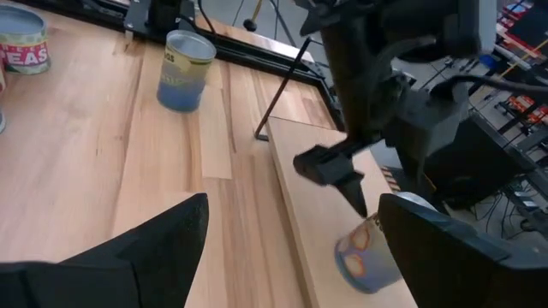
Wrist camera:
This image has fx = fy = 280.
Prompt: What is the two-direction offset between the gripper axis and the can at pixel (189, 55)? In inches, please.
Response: left: 4.7, up: 2.0

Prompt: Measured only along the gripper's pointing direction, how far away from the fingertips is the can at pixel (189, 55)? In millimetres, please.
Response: 293

